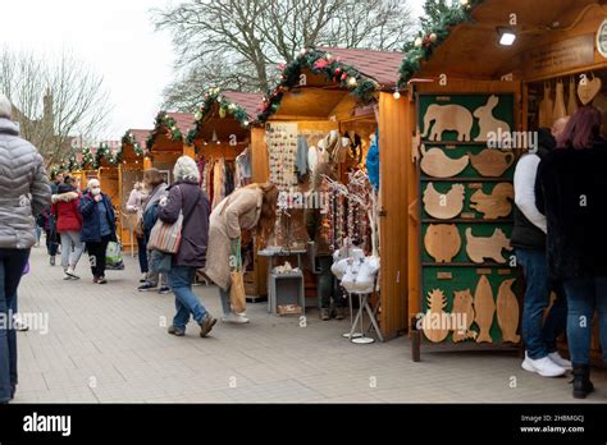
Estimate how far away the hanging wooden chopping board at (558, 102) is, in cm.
615.6
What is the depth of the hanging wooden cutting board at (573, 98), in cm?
609.8
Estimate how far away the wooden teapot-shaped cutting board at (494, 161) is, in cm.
613.3
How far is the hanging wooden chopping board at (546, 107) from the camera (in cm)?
634.4
